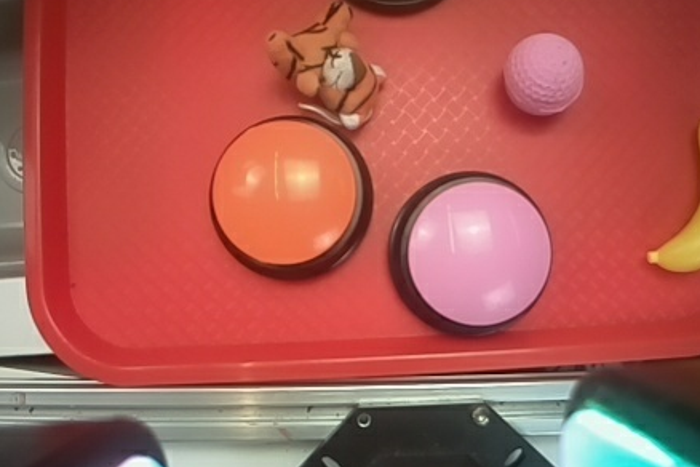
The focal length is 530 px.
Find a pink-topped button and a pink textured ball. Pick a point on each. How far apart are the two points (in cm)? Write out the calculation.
Pink-topped button: at (475, 251), depth ≈ 26.1 cm
Pink textured ball: at (544, 75), depth ≈ 25.9 cm
Offset in the image plane ≈ 9.4 cm
Depth offset = 26.1 − 25.9 = 0.2 cm
Straight-line distance = √(offset in the image plane² + depth offset²) = √(9.4² + 0.2²) = 9.4 cm
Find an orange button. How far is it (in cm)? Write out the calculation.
Pixel: (291, 192)
Edges: (290, 117), (290, 279)
Apparent size = 279 − 117 = 162 px
Real size ≈ 8.2 cm
Distance from the camera = focal length × real size / apparent size = 530 × 8.2 / 162 = 26.8 cm
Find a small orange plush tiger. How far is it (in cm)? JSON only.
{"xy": [326, 61], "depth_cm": 26.7}
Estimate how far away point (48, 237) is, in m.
0.28
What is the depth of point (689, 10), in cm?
30.4
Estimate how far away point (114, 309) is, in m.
0.29
